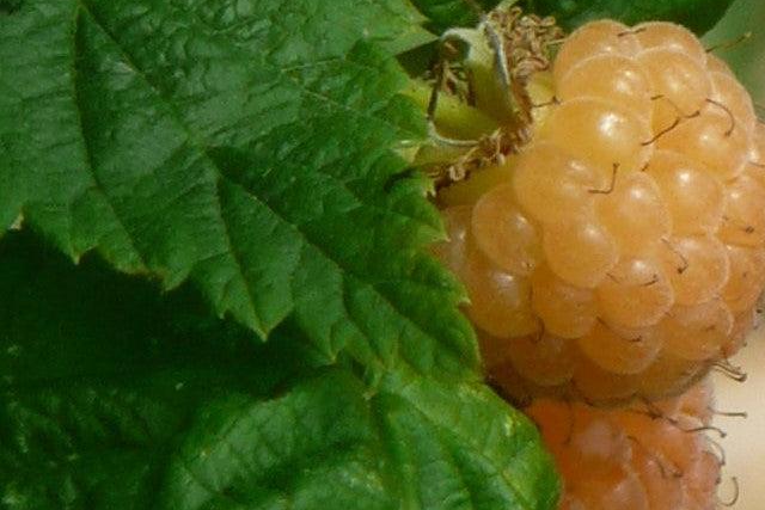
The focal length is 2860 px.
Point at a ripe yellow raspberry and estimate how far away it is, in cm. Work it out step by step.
Pixel: (620, 221)
Endpoints: (549, 397), (696, 38)
Apparent size = √((696 − 549)² + (397 − 38)²) = 388 px
True size ≈ 1.8 cm
Distance from the camera = focal length × true size / apparent size = 2860 × 1.8 / 388 = 13.3 cm
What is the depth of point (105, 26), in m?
0.125
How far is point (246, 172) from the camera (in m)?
0.122
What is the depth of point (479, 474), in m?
0.133
